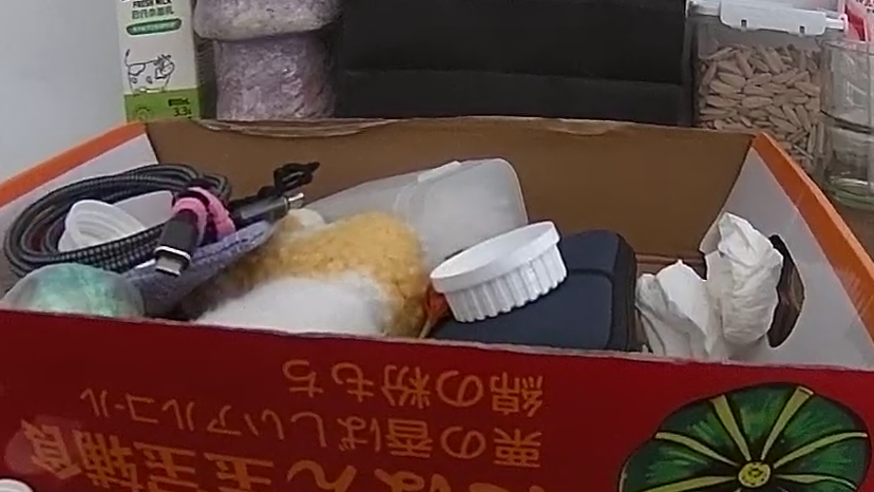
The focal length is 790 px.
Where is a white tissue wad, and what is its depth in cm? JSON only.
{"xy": [741, 259], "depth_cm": 25.1}
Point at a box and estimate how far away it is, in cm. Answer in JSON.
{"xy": [441, 454], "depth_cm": 18.1}
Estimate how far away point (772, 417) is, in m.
0.17
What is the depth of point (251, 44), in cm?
58.4
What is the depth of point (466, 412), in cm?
17.4
